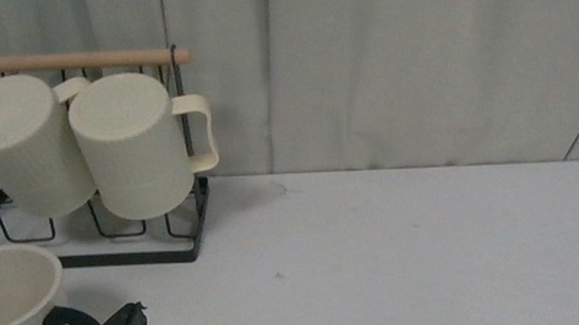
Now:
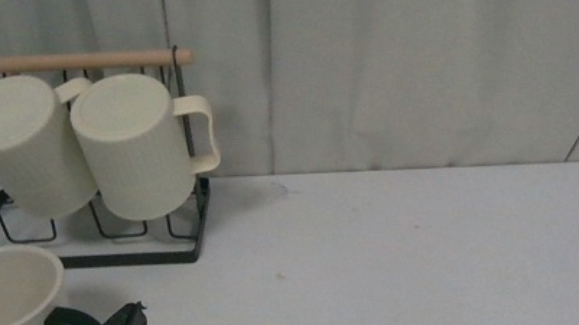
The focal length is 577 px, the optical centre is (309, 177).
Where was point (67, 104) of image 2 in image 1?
[65, 103]
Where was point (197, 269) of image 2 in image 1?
[195, 268]
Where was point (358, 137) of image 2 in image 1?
[357, 137]
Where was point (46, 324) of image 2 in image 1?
[45, 323]
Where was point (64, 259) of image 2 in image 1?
[62, 258]
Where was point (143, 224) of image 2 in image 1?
[142, 223]
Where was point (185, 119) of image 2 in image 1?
[184, 118]
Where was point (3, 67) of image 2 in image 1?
[1, 66]
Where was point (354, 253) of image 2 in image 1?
[353, 252]
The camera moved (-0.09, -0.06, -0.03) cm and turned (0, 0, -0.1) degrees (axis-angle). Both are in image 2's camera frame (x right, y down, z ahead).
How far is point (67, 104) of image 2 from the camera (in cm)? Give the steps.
Match in image 1: (65, 103)
Lens distortion: small
Without the rotation = (65, 103) rotated by (0, 0, 0.1) degrees = (65, 103)
Shift in x = 65 - 67 = -2 px, too small to triangulate
Depth: about 45.0 cm
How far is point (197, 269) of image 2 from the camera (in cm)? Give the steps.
Match in image 1: (195, 268)
Lens distortion: small
Without the rotation = (195, 268) rotated by (0, 0, 0.1) degrees = (195, 268)
Shift in x = 195 - 197 = -2 px, too small to triangulate
Depth: about 51.5 cm
